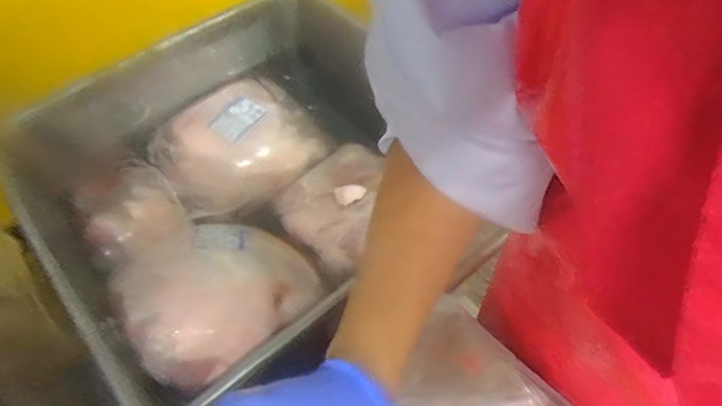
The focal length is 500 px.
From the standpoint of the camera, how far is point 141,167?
38.66 inches

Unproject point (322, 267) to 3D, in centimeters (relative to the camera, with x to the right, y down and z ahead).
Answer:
(-6.3, 10.4, 80.3)

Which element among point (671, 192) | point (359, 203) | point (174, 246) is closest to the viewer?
point (671, 192)

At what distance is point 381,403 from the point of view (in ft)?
0.932

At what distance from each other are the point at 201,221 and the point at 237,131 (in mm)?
208

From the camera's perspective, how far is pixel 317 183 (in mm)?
930

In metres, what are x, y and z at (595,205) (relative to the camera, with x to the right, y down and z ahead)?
(0.080, 0.001, 0.169)

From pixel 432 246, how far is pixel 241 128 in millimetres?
730

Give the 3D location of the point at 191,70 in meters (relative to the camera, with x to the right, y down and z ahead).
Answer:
(-0.354, -0.277, 1.034)

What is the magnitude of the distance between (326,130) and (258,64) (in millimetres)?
225

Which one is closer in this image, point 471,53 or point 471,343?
point 471,53

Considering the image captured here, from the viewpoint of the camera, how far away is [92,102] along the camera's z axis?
102.9cm

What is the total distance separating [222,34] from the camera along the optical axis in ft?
3.400

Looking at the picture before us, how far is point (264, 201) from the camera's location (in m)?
0.936

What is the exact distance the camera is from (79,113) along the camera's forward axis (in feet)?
3.388

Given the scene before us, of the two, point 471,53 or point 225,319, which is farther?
point 225,319

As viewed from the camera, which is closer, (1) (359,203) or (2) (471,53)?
(2) (471,53)

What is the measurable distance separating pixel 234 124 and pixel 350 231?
1.093ft

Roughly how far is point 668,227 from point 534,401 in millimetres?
341

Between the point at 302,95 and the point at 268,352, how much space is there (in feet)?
2.083

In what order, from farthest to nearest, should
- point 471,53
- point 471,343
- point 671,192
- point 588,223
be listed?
1. point 471,343
2. point 471,53
3. point 588,223
4. point 671,192

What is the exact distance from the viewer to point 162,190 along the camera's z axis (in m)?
0.919

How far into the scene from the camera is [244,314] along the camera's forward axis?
653 mm
